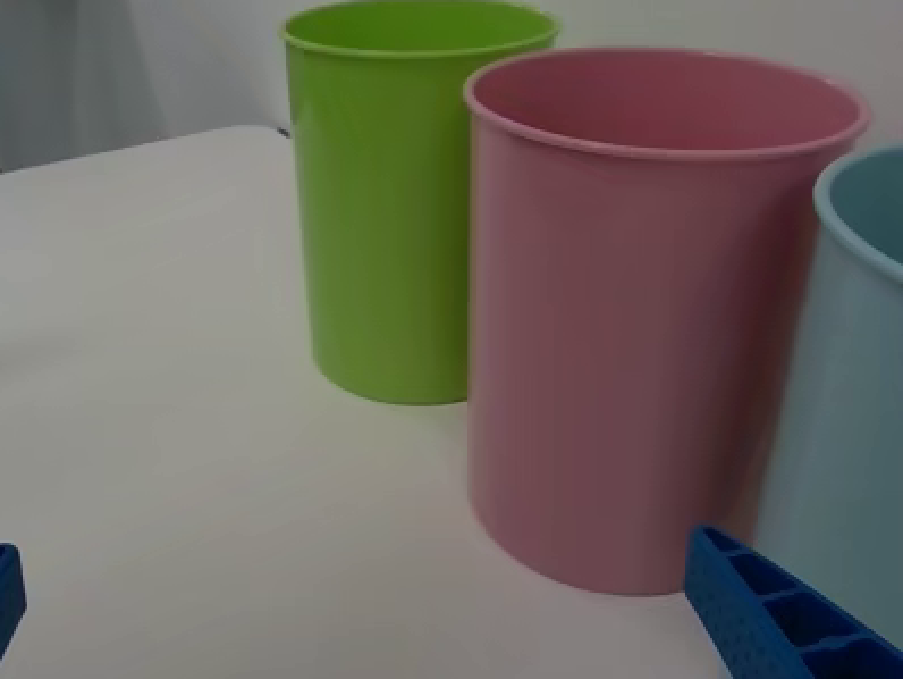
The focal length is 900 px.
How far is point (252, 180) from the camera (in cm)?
92.1
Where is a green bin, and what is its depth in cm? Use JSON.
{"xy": [409, 194], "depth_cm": 48.7}
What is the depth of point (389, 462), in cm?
51.3
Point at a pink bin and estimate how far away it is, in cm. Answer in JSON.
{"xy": [643, 314], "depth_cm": 34.3}
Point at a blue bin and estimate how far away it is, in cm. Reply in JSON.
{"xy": [847, 371], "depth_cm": 25.5}
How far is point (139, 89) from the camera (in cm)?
151.2
